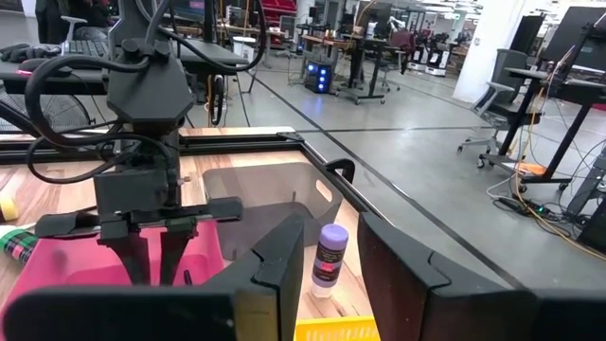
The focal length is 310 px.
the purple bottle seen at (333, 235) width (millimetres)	32
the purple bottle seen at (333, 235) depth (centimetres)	35.8
